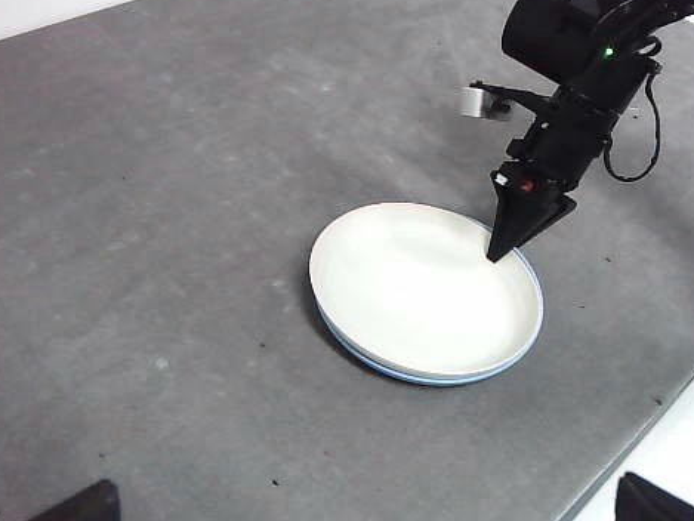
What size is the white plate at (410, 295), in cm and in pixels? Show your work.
True size ≈ 19.4 cm
Edges: (314, 293), (539, 293)
Size in pixels = 539 - 314 = 225 px
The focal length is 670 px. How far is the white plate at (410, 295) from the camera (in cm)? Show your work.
Distance from the camera = focal length * true size / size in pixels = 670 * 19.4 / 225 = 57.8 cm
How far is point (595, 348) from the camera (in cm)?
58.8
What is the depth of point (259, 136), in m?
0.714
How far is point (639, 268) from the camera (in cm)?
65.5
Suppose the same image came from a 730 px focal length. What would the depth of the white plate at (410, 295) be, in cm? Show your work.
Distance from the camera = focal length * true size / size in pixels = 730 * 19.4 / 225 = 62.9 cm
